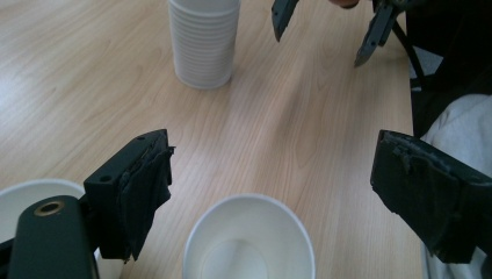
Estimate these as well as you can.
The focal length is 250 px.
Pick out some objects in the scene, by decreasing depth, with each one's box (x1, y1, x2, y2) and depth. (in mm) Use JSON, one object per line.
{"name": "white cloth", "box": [421, 94, 492, 279], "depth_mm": 291}
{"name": "white ribbed cup", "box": [168, 0, 240, 90], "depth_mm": 245}

